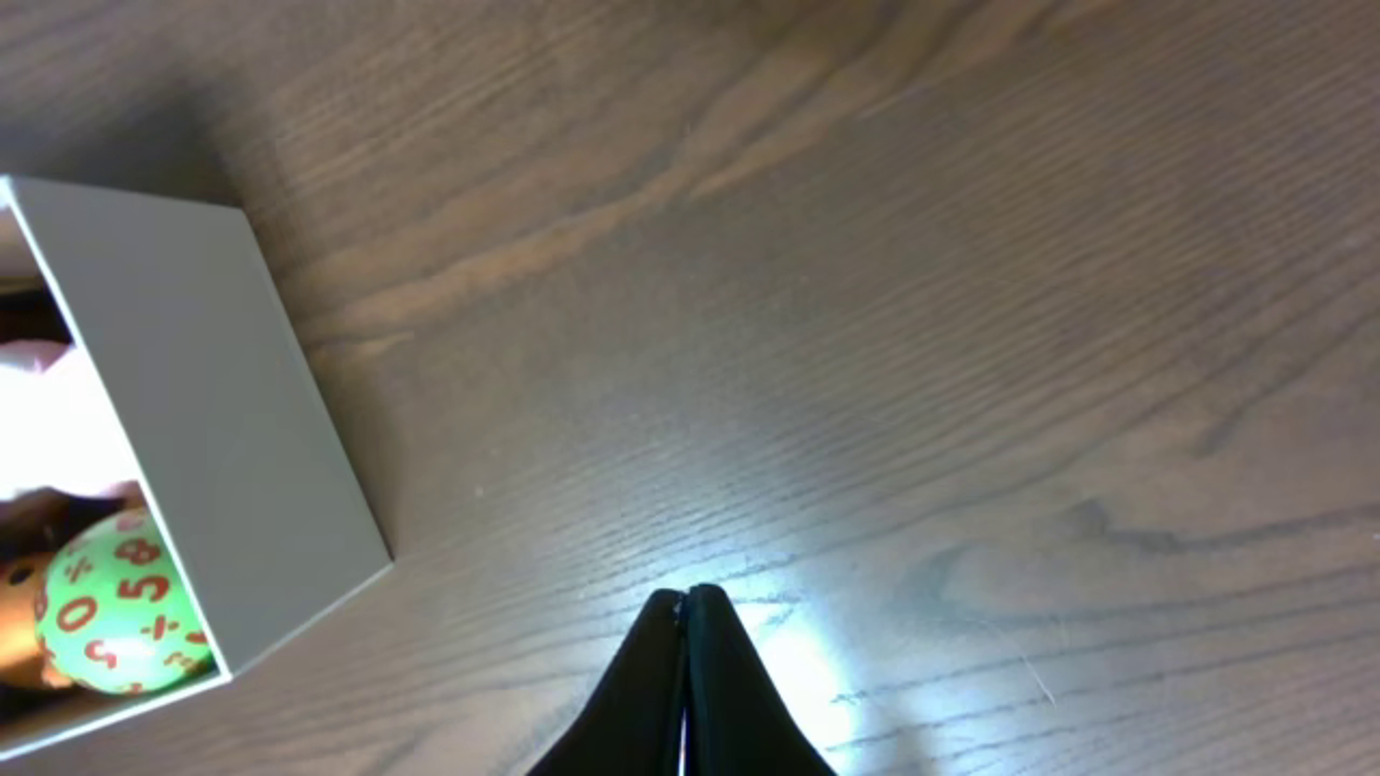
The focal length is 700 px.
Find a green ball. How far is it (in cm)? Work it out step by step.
Pixel: (121, 634)
Opposite edges: (77, 536), (146, 690)
Size in pixels = sqrt((146 - 77)^2 + (690 - 536)^2) = 169 px
Physical size: about 6.1 cm
Distance from the camera = focal length * physical size / size in pixels = 700 * 6.1 / 169 = 25.3 cm
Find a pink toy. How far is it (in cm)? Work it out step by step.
Pixel: (65, 449)
Opposite edges: (68, 492), (69, 348)
Size in pixels = sqrt((69 - 68)^2 + (492 - 348)^2) = 144 px
Physical size: about 5.4 cm
Distance from the camera = focal length * physical size / size in pixels = 700 * 5.4 / 144 = 26.3 cm
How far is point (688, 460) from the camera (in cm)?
30.9
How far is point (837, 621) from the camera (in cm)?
30.8
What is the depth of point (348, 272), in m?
0.323
